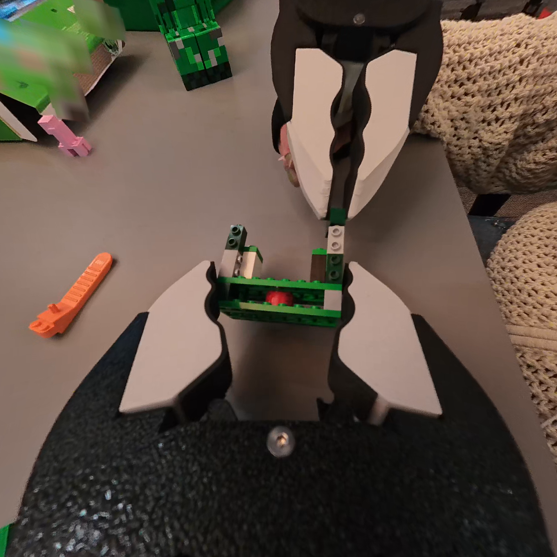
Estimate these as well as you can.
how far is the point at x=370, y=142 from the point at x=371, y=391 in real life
12.0 centimetres.
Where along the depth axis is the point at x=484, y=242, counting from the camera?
31.7 centimetres.
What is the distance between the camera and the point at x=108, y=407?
5.9 centimetres.
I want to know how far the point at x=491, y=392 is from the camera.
13.0 centimetres.
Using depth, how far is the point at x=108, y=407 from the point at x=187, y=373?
1.9 centimetres.
